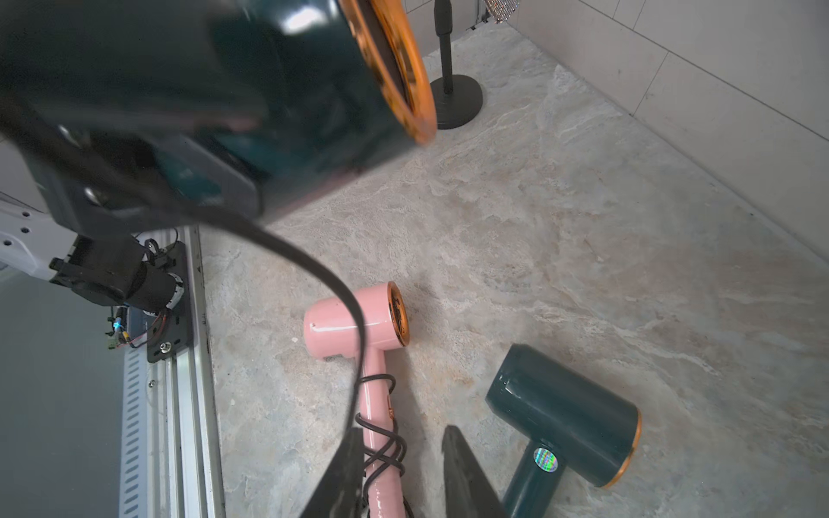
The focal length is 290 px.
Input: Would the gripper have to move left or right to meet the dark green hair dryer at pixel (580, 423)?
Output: Confirmed: right.
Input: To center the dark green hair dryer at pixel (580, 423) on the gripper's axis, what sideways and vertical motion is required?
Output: You'd move 0.151 m right and 0.128 m down.
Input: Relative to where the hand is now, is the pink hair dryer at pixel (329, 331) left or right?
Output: Pretty sure it's left.
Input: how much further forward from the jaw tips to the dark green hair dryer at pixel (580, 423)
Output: Approximately 0.107 m.
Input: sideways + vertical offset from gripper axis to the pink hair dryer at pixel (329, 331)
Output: Move 0.084 m left and 0.114 m down.
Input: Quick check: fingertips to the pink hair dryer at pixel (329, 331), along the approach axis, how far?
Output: Around 0.206 m forward.
